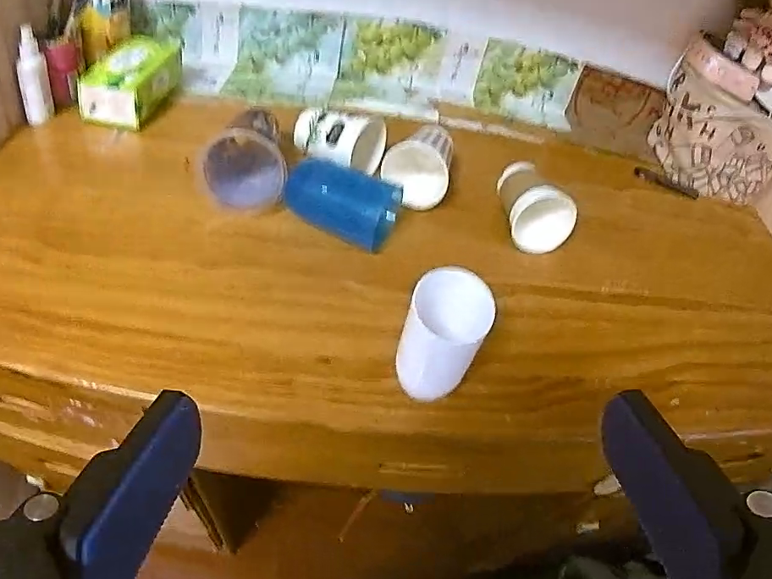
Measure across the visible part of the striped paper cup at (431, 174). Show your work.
Real size ≈ 7.3 cm
Edge pixels: (402, 140), (447, 194)
Size in the image = sqrt((447 - 402)^2 + (194 - 140)^2) = 70 px
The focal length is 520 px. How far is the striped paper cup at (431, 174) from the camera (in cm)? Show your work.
Distance from the camera = focal length * real size / size in the image = 520 * 7.3 / 70 = 54.2 cm
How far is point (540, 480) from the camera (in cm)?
47.5
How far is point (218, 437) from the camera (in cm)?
42.1
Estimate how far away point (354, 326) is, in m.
0.43
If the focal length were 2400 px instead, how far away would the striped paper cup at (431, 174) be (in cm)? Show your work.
Distance from the camera = focal length * real size / size in the image = 2400 * 7.3 / 70 = 250.3 cm
